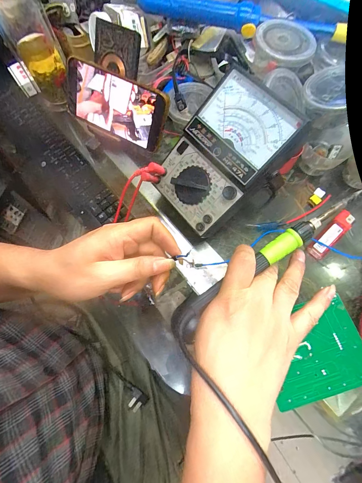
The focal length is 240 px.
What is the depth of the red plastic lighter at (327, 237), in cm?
32.3
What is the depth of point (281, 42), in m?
0.303
